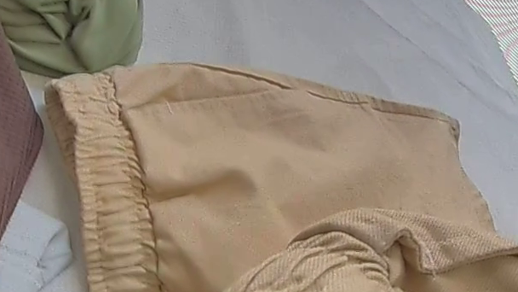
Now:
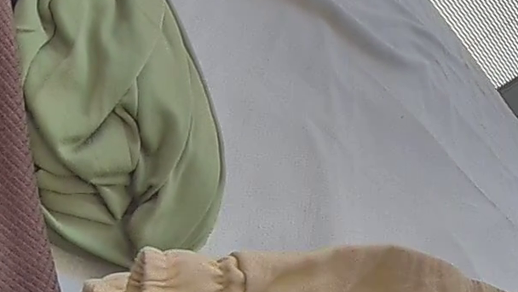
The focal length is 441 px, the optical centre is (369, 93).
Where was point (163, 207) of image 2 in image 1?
[95, 24]
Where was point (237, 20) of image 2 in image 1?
out of view
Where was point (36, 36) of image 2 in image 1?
out of view
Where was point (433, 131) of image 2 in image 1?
out of view
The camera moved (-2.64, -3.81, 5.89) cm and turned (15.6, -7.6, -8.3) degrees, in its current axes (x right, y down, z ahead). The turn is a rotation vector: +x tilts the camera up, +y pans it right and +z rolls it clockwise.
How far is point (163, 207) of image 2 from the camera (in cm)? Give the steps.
Match in image 1: (95, 24)
Lens distortion: too large to triangulate
Depth ≈ 15.3 cm
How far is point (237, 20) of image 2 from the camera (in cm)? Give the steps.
Match in image 1: out of view, so can't triangulate
Depth ≈ 30.2 cm
